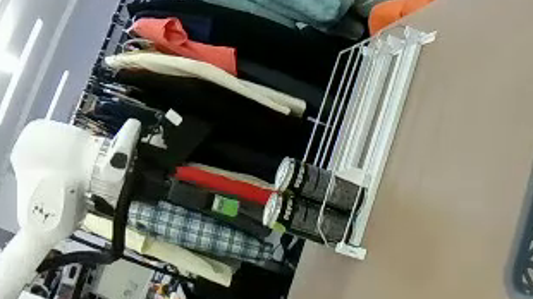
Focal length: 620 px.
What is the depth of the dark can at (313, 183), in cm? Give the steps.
Physical size ≈ 13.5 cm
Endpoints: (277, 172), (359, 197)
Size in pixels = sqrt((359 - 277)^2 + (197 - 172)^2) = 86 px
Distance from the camera = focal length * physical size / size in pixels = 620 * 13.5 / 86 = 97.3 cm
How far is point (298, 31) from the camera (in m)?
2.34
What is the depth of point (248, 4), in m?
2.29
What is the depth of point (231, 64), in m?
2.07
